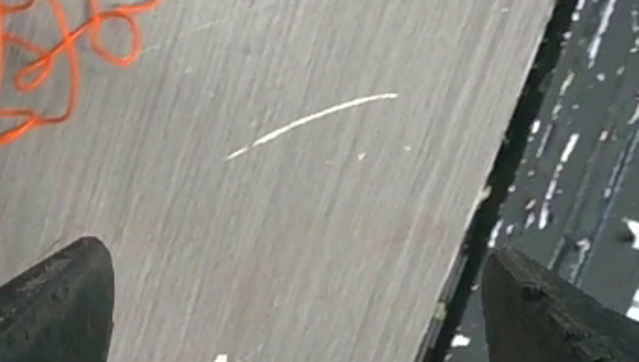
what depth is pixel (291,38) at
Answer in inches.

13.2

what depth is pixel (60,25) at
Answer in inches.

11.8

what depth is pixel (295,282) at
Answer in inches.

14.6

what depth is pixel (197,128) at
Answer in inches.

13.1

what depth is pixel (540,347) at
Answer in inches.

4.4

